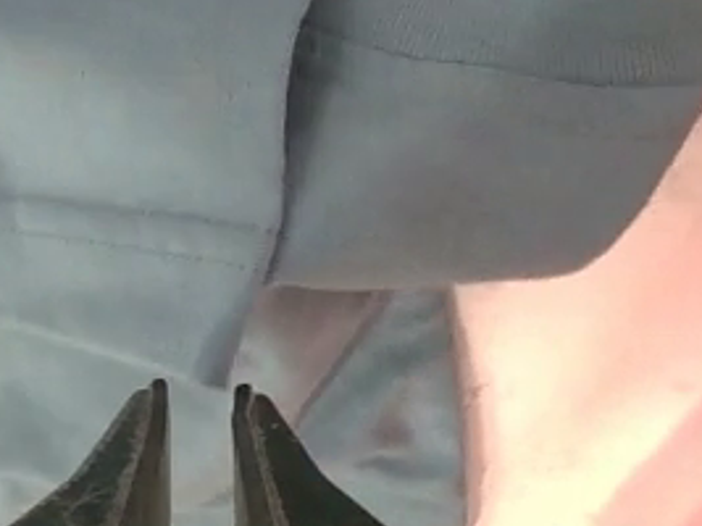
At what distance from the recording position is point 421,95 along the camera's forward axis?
196mm

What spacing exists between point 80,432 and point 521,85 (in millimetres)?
133

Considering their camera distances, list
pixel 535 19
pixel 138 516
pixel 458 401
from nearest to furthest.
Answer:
pixel 138 516, pixel 535 19, pixel 458 401

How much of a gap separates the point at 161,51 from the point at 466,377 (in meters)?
0.101

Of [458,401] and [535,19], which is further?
[458,401]

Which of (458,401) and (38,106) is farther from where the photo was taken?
(458,401)

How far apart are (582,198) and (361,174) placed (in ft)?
0.140

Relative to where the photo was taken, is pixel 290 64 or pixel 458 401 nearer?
pixel 290 64

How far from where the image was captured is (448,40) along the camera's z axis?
192mm

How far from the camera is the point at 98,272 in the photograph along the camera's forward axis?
8.12 inches

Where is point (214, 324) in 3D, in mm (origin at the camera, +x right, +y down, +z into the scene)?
(-28, 12, 204)

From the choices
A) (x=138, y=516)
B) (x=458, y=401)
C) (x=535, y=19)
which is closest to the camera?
(x=138, y=516)

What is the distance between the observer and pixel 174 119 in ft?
0.632

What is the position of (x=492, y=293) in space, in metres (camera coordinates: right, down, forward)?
(0.030, 0.007, 0.226)

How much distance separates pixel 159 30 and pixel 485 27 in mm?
60

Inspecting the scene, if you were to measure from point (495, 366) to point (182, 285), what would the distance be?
75mm

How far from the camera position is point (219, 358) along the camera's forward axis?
0.678 ft

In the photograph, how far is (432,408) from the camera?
23.8 centimetres

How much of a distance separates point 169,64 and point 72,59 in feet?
0.062

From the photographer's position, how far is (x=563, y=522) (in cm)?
25.6

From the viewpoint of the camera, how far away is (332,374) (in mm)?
234

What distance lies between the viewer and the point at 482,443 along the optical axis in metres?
0.246

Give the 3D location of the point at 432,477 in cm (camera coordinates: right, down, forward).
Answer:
(1.9, 5.1, 24.7)
